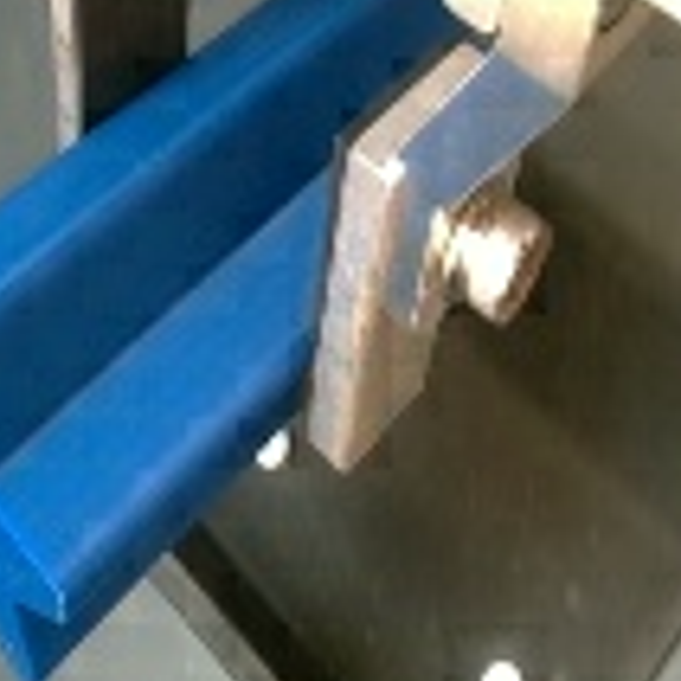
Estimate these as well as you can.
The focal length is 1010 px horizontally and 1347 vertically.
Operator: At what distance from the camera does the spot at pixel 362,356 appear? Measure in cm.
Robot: approximately 12.3 centimeters
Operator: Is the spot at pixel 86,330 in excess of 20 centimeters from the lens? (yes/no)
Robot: no
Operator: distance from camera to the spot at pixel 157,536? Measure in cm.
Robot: approximately 12.1 centimeters
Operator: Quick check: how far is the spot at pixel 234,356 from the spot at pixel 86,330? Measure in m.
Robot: approximately 0.020 meters
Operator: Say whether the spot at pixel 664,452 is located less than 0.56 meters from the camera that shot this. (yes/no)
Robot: yes
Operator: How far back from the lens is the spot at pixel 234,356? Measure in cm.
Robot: approximately 13.3 centimeters
